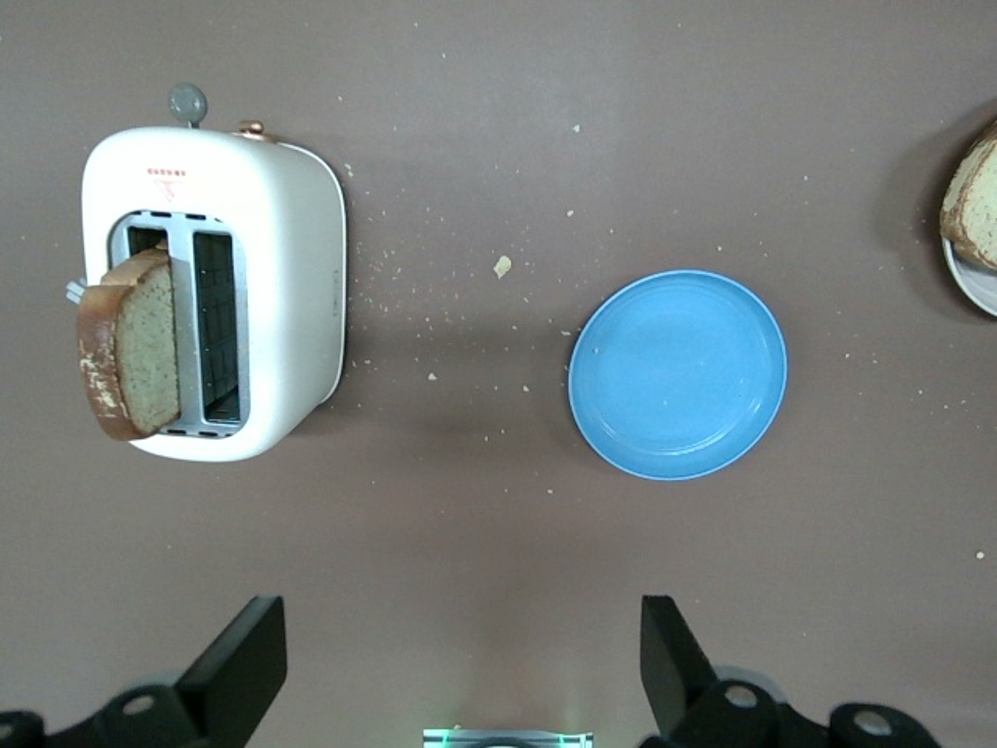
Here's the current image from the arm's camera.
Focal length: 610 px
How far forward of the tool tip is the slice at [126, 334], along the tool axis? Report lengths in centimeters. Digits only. 18.5
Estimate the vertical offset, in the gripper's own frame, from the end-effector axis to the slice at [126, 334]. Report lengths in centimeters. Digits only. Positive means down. -7.3
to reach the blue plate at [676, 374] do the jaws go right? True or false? True
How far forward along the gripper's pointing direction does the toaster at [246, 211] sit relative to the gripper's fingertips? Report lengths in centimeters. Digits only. 22.4
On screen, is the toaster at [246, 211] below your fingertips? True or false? False
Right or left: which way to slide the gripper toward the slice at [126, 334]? left
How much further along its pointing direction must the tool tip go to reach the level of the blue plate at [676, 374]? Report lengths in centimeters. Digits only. 40.5
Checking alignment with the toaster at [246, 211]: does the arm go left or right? left
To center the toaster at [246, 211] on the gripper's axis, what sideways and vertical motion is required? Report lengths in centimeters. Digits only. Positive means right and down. (-15.0, -14.9)
